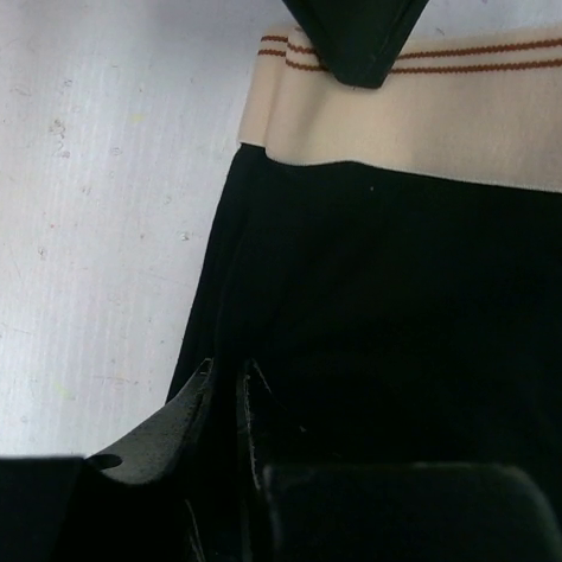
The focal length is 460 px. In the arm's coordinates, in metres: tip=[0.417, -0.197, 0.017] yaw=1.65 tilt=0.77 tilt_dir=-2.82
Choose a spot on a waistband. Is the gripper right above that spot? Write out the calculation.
Waistband: pixel (523, 107)
Going straight down, the gripper lands at: (232, 364)
Error right in the image ≈ 0.078 m
Error up in the image ≈ 0.074 m
Image right, in the arm's axes = (cos(yaw), sin(yaw)) = (cos(1.65), sin(1.65)) = (-0.079, 0.997)
Image up, in the arm's axes = (-sin(yaw), cos(yaw)) = (-0.997, -0.079)
Move = error right × image right + error up × image up = 0.078 × (-0.079, 0.997) + 0.074 × (-0.997, -0.079) = (-0.080, 0.072) m
Goal = tip + move = (0.417, -0.197) + (-0.080, 0.072) = (0.337, -0.125) m
Distance to move = √((-0.080)² + 0.072²) = 0.108 m
Lined up (within 0.02 m)? 0.108 ≥ 0.02, so no
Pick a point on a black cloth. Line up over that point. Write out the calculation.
Black cloth: pixel (428, 319)
Going straight down, the gripper lands at: (232, 364)
Error right in the image ≈ 0.059 m
Error up in the image ≈ 0.017 m
Image right, in the arm's axes = (cos(yaw), sin(yaw)) = (cos(1.65), sin(1.65)) = (-0.079, 0.997)
Image up, in the arm's axes = (-sin(yaw), cos(yaw)) = (-0.997, -0.079)
Move = error right × image right + error up × image up = 0.059 × (-0.079, 0.997) + 0.017 × (-0.997, -0.079) = (-0.022, 0.057) m
Goal = tip + move = (0.417, -0.197) + (-0.022, 0.057) = (0.395, -0.140) m
Distance to move = √((-0.022)² + 0.057²) = 0.061 m
Lined up to begin with (within 0.02 m)? 0.061 ≥ 0.02, so no
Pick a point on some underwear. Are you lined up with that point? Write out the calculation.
Underwear: pixel (417, 266)
Going straight down, the gripper lands at: (232, 364)
Error right in the image ≈ 0.055 m
Error up in the image ≈ 0.033 m
Image right, in the arm's axes = (cos(yaw), sin(yaw)) = (cos(1.65), sin(1.65)) = (-0.079, 0.997)
Image up, in the arm's axes = (-sin(yaw), cos(yaw)) = (-0.997, -0.079)
Move = error right × image right + error up × image up = 0.055 × (-0.079, 0.997) + 0.033 × (-0.997, -0.079) = (-0.037, 0.052) m
Goal = tip + move = (0.417, -0.197) + (-0.037, 0.052) = (0.380, -0.145) m
Distance to move = √((-0.037)² + 0.052²) = 0.064 m
Lined up (within 0.02 m)? 0.064 ≥ 0.02, so no
